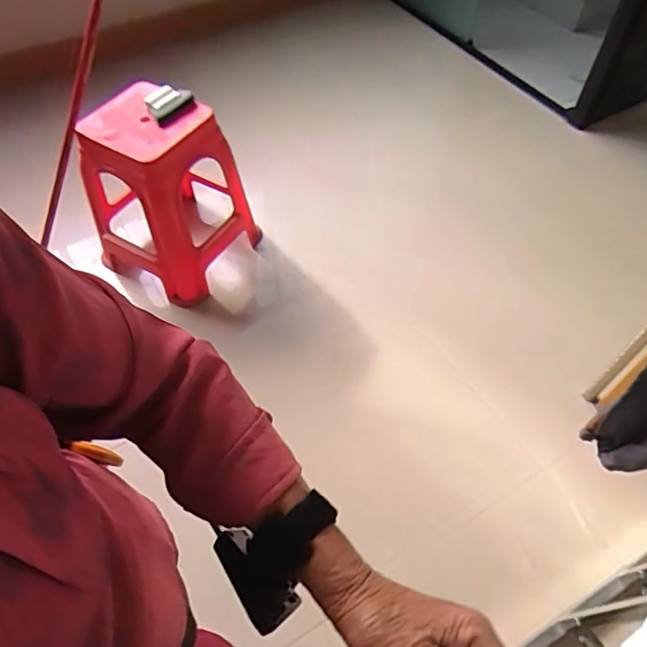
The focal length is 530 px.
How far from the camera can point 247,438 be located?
1.135 feet

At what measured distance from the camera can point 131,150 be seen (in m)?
1.214

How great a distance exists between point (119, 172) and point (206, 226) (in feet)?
1.491

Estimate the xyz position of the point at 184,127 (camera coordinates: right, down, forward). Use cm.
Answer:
(-34.1, -47.9, 128.9)

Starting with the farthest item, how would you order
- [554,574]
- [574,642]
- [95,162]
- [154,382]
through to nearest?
1. [95,162]
2. [554,574]
3. [574,642]
4. [154,382]

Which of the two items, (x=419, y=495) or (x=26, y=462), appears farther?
(x=419, y=495)

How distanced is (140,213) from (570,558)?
1468 millimetres

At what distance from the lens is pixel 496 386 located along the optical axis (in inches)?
51.35

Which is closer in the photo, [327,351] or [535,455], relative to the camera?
[535,455]

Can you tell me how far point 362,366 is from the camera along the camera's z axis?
1.401 metres

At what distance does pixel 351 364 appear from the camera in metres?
1.413

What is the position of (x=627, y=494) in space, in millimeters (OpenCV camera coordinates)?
(662, 372, 1145)

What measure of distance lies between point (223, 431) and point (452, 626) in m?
0.178

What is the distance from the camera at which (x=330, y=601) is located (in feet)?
1.043

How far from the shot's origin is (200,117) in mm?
1288

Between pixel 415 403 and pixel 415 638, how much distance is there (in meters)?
1.078

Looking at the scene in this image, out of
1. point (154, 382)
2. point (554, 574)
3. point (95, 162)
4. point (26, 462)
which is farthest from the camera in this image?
point (95, 162)

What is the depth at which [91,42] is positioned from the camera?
1.103 meters

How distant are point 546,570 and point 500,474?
0.719ft

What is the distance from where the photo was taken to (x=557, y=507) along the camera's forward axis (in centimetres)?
120.0

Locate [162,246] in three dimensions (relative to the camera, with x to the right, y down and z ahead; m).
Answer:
(-0.404, -0.193, 1.323)

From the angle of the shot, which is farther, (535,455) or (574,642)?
(535,455)

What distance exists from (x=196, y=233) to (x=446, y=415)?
0.917 metres
